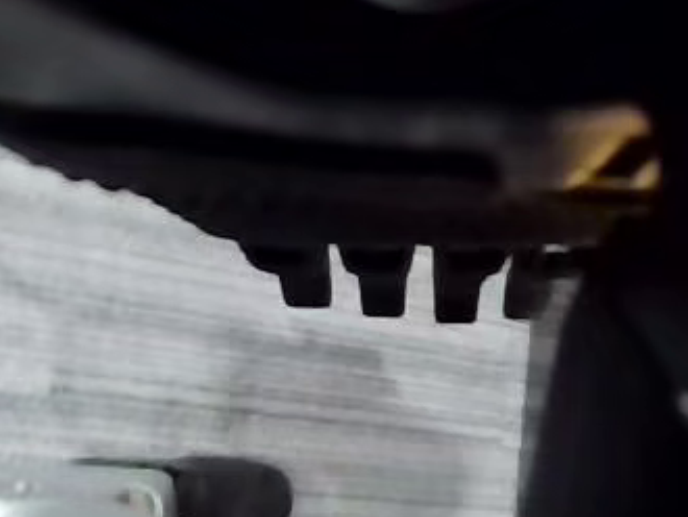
Need depth of the spot at (361, 482) from the camera.
Options: 0.561 m | 1.978 m | 1.053 m | 0.299 m
0.561 m
Does the spot at (192, 459) or the spot at (541, 213) sit farther from the camera?
Options: the spot at (192, 459) | the spot at (541, 213)
the spot at (192, 459)
Roughly how far is the spot at (17, 380) from the spot at (361, 482) in the actual scene?
Options: 0.303 m | 0.604 m | 0.152 m | 0.077 m
0.303 m
depth from camera for the spot at (280, 357)
Options: 0.312 m | 0.575 m
0.575 m
